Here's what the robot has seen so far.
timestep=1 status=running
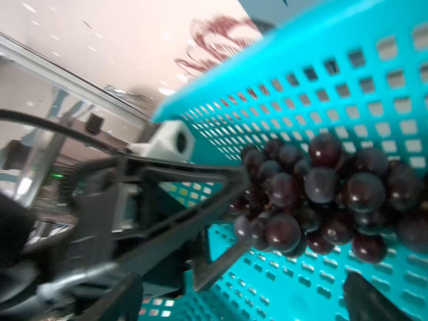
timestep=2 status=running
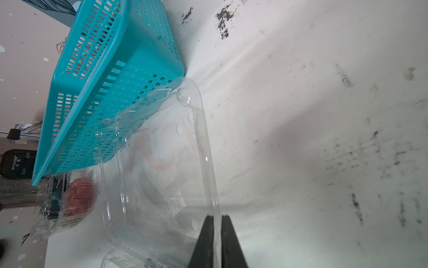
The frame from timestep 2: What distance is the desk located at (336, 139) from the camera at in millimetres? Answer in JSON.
{"answer_mm": 116}
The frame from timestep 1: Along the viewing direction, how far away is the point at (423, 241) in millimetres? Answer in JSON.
{"answer_mm": 90}
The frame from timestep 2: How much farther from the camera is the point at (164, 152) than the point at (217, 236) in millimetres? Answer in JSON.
{"answer_mm": 79}
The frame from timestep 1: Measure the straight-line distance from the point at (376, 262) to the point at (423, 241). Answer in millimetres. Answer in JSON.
{"answer_mm": 27}
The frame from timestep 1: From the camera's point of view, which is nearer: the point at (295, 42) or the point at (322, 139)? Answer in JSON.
{"answer": "point at (295, 42)"}
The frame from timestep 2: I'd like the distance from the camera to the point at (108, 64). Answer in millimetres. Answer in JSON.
{"answer_mm": 151}
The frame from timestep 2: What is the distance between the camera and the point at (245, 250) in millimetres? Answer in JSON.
{"answer_mm": 144}
